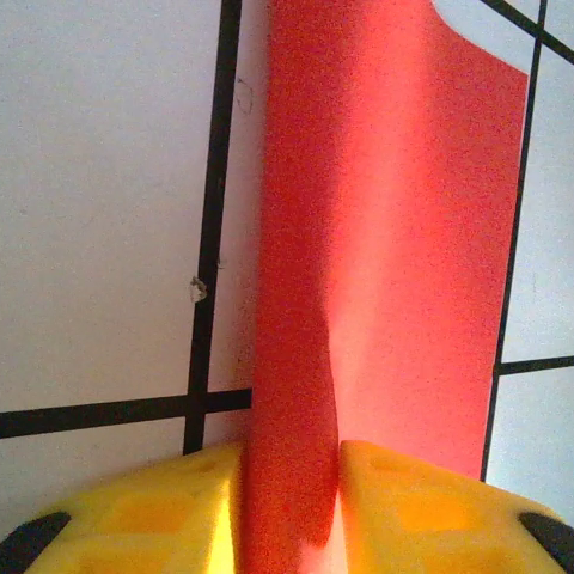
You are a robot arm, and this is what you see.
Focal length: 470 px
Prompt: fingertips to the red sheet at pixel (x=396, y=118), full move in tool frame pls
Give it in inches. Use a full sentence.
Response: Along the gripper's own axes, the red sheet is offset from the fingertips by 0.9 inches right, 2.4 inches up and 1.6 inches forward.

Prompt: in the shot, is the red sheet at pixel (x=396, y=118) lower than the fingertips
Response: No.

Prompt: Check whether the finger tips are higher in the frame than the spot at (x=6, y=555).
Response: Yes.

